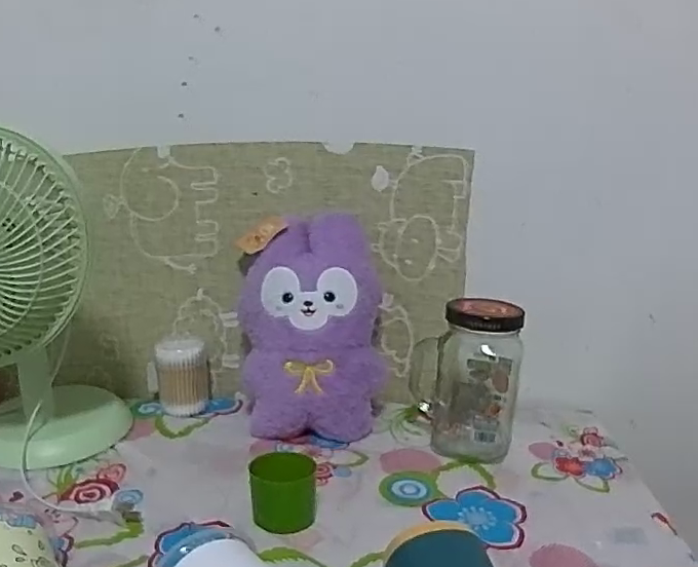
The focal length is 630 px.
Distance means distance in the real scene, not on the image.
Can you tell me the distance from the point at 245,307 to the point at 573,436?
365 millimetres

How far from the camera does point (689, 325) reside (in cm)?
69.2

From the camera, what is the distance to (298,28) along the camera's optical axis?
0.62m

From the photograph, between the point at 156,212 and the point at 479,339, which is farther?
the point at 156,212

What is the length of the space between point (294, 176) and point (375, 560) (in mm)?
399

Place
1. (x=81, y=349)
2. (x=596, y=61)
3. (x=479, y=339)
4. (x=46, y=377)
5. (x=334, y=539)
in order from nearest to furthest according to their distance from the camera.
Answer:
(x=334, y=539), (x=479, y=339), (x=46, y=377), (x=596, y=61), (x=81, y=349)

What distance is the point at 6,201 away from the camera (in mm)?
451

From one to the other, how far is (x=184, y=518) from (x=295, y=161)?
1.225 feet

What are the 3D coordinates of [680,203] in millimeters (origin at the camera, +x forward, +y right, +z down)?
(664, 379, -112)

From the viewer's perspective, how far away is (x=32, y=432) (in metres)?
0.56

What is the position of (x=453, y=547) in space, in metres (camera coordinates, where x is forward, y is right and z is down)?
(0.346, 0.063, 0.154)

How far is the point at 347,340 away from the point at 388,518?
0.18 meters

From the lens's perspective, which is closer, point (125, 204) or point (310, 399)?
point (310, 399)

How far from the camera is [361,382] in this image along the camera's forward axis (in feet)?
1.97

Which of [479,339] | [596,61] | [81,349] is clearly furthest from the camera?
[81,349]

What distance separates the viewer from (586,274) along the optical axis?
2.237 feet

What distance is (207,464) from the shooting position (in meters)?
0.55

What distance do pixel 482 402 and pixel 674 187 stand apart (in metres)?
0.36

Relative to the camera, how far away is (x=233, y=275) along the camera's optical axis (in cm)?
67.7

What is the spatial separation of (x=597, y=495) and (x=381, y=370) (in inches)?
9.41

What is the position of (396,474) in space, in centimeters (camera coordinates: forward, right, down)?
(53.9, 4.3, 16.7)

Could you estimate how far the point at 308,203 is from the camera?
0.66m

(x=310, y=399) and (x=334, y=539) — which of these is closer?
(x=334, y=539)
